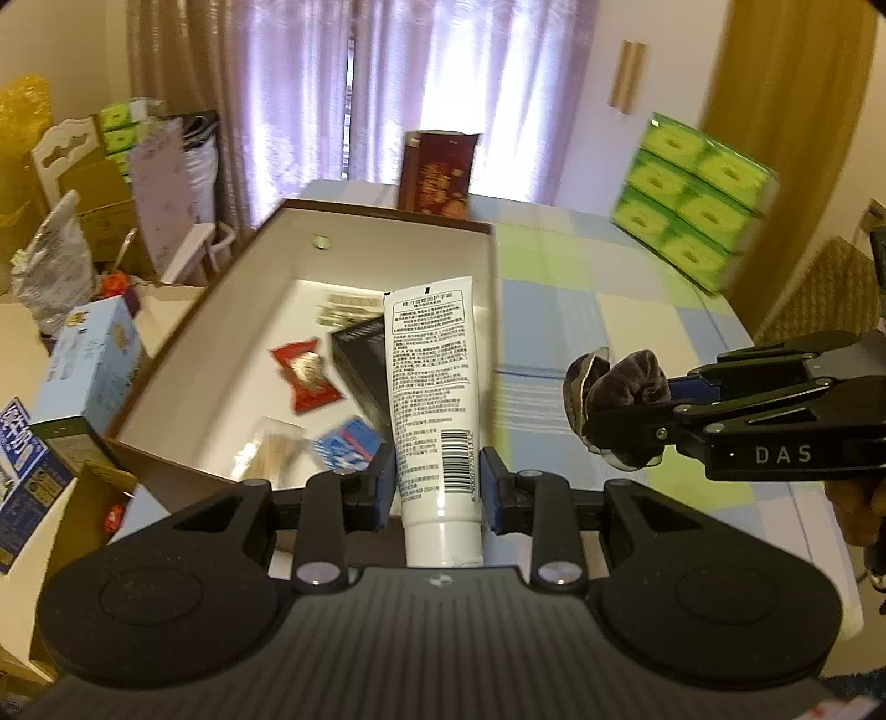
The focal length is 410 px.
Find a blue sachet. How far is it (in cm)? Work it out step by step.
Position in the image: (349, 446)
Edge pixels: (324, 464), (374, 432)
Apparent size = √((374 − 324)² + (464 − 432)²) = 59 px
Physical size ≈ 4.7 cm
Depth = focal length × physical size ÷ apparent size = 410 × 4.7 ÷ 59 = 32.7 cm
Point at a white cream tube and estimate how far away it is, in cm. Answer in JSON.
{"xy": [432, 382], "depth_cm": 15.0}
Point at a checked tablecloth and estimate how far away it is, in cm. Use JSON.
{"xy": [608, 333], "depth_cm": 50.4}
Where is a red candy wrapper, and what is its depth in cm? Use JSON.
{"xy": [305, 374], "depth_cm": 36.2}
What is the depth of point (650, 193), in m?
0.64
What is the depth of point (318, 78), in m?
1.10
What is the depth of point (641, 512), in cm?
8.1
